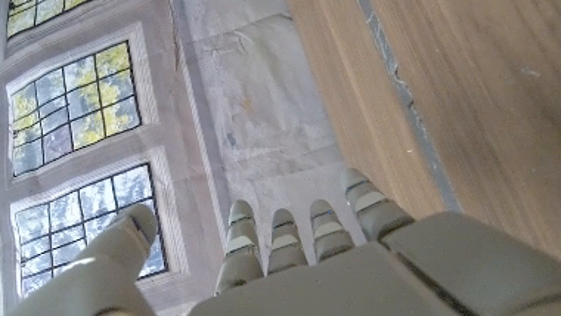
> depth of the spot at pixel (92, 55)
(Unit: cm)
60
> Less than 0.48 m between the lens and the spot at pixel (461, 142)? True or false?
true
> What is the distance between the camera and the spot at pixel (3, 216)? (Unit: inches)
21
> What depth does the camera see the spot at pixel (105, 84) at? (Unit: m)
0.57
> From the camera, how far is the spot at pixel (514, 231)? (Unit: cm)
18
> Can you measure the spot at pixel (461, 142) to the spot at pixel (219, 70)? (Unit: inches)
17
